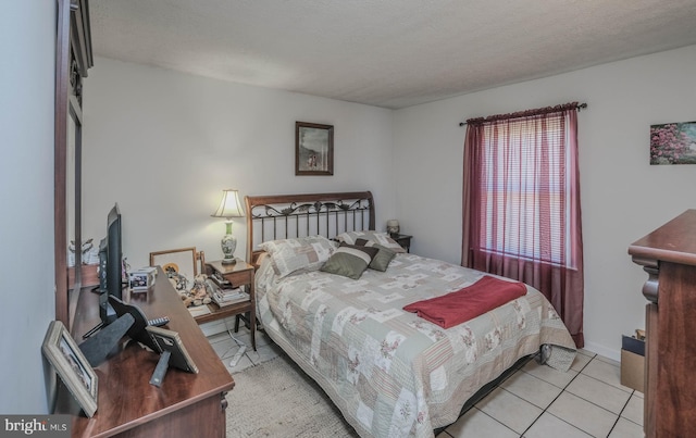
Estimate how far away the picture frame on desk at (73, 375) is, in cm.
92.0
